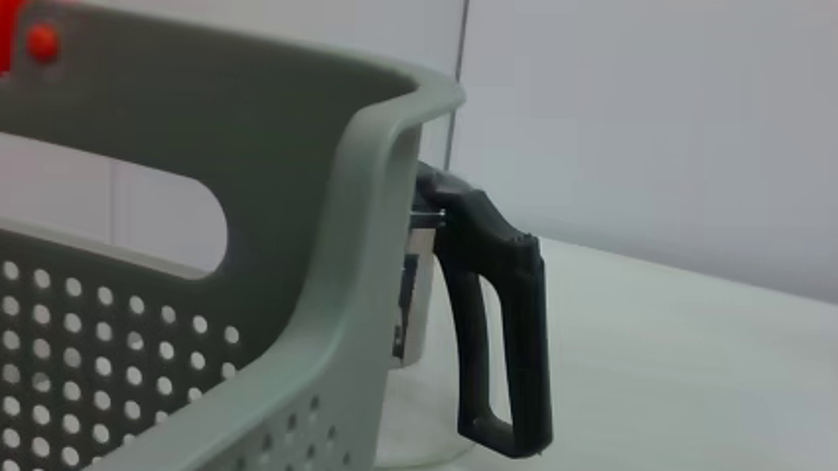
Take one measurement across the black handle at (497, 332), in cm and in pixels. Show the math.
True size ≈ 10.9 cm
Edge pixels: (474, 189), (519, 458)
Size in the image = √((519 − 474)² + (458 − 189)²) = 273 px
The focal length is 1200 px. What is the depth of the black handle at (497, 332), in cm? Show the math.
Depth = focal length × true size ÷ size in the image = 1200 × 10.9 ÷ 273 = 47.9 cm
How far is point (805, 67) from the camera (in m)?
0.79
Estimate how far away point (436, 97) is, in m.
0.23
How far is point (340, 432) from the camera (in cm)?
24.3
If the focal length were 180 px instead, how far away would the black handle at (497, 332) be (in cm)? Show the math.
Depth = focal length × true size ÷ size in the image = 180 × 10.9 ÷ 273 = 7.2 cm
